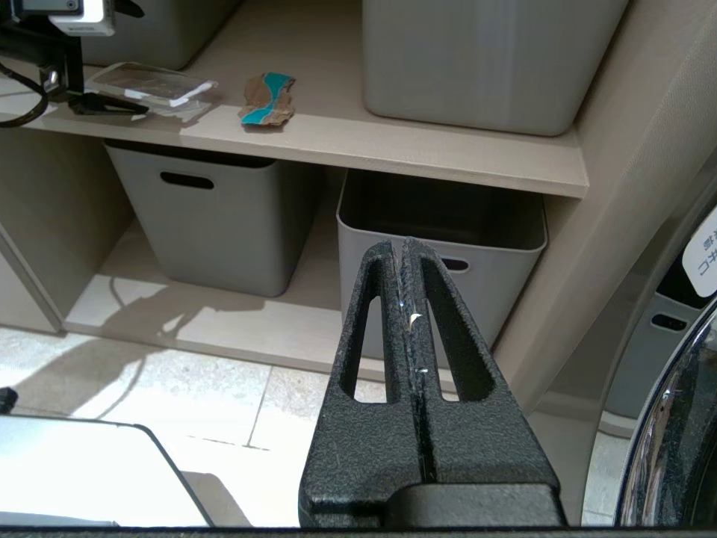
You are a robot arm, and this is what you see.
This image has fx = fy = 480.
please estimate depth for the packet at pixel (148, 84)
Looks like 55.5 cm.
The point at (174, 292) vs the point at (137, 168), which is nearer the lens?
the point at (137, 168)
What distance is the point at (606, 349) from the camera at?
It's roughly 57.8 cm from the lens.
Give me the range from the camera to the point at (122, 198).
Close to 94.0 cm.
